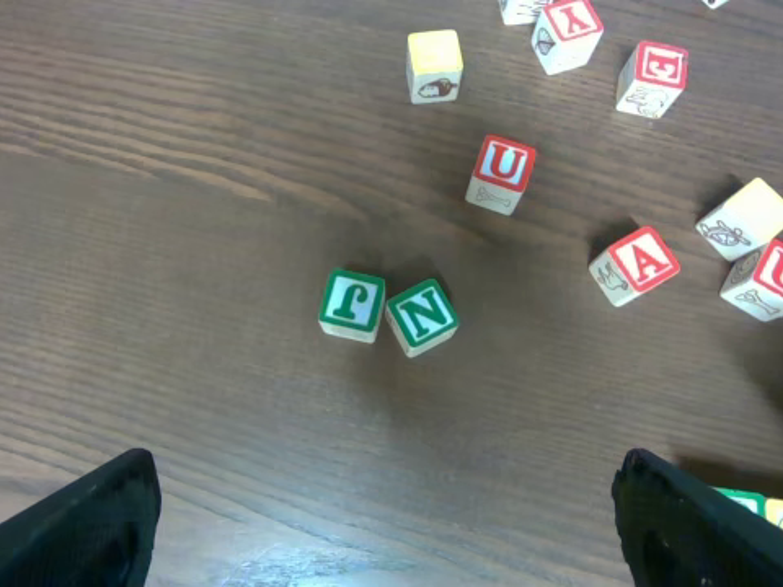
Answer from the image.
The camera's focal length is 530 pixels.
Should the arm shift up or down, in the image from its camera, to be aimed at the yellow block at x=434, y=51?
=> Up
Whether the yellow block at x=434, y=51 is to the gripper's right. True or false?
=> True
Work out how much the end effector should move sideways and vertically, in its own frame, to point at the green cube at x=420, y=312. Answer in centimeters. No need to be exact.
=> Right 2 centimeters / down 6 centimeters
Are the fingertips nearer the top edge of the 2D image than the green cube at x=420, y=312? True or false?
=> False
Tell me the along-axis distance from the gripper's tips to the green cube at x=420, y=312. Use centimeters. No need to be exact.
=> 17 centimeters
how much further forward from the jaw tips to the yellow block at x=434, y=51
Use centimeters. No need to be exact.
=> 28 centimeters
